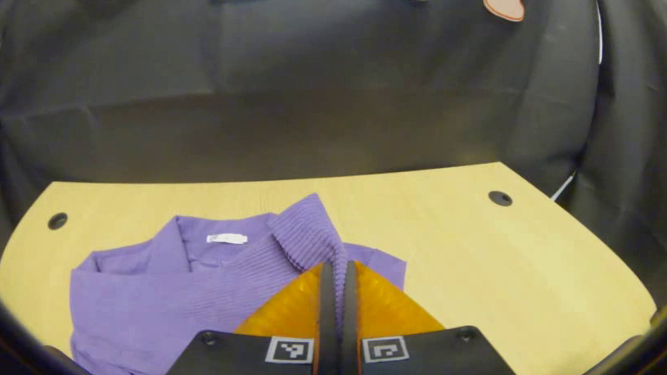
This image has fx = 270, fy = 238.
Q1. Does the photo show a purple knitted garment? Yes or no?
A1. Yes.

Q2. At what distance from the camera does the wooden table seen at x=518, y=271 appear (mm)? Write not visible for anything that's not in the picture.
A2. 296 millimeters.

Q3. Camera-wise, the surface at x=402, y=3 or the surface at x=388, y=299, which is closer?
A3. The surface at x=388, y=299.

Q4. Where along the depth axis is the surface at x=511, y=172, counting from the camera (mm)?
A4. 551 millimeters.

